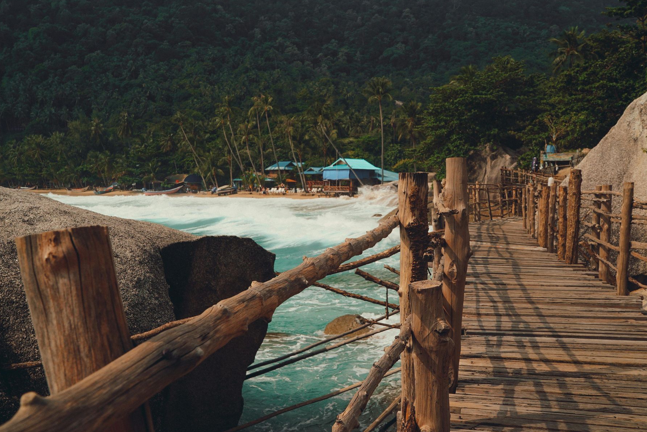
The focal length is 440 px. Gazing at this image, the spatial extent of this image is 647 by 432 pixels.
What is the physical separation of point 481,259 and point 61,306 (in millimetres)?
7674

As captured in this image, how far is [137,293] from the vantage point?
117 inches

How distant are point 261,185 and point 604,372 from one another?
146 feet

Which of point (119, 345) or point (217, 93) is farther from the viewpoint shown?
point (217, 93)

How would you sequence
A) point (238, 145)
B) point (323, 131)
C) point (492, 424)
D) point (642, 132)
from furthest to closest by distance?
point (238, 145)
point (323, 131)
point (642, 132)
point (492, 424)

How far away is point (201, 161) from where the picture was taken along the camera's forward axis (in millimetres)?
53030

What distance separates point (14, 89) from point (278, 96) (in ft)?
159

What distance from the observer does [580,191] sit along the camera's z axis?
6913 mm

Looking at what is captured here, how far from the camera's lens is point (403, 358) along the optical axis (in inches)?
94.9

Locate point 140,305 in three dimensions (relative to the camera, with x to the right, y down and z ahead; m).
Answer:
(-1.23, 0.60, 2.93)

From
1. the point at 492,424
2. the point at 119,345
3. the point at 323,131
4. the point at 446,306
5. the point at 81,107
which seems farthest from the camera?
the point at 81,107

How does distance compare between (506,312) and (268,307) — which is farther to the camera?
(506,312)

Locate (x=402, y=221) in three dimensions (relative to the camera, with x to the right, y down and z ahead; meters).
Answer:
(0.52, 0.04, 2.86)

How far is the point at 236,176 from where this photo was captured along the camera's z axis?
5464 centimetres

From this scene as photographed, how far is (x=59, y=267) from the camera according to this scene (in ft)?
3.49

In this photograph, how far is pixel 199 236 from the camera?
3733mm

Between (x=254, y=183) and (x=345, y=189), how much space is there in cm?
1238

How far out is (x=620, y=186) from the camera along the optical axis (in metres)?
9.87

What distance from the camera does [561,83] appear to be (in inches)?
811

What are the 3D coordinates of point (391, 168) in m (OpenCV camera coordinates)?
(6.96, -4.87, 45.06)

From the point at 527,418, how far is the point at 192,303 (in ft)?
8.51

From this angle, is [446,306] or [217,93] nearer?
[446,306]

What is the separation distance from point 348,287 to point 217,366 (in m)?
8.09
